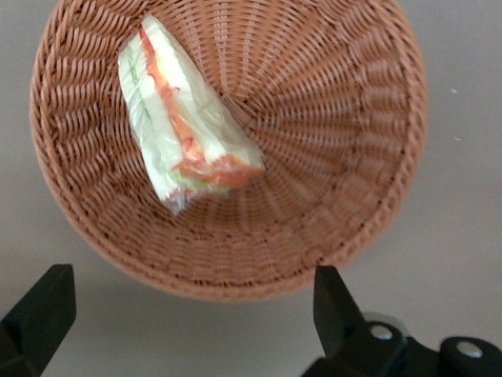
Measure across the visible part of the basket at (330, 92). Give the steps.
Actual span ≈ 28.8 cm
Edges: (57, 200), (400, 8)
Span in the image = √((400 - 57)² + (200 - 8)²) = 393 px
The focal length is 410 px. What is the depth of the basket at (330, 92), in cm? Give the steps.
Distance = focal length × actual span / span in the image = 410 × 28.8 / 393 = 30.0 cm
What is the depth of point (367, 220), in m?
0.317
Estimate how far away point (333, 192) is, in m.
0.348
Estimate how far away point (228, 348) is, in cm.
41.5
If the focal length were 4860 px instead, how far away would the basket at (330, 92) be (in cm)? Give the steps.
Distance = focal length × actual span / span in the image = 4860 × 28.8 / 393 = 356.2 cm
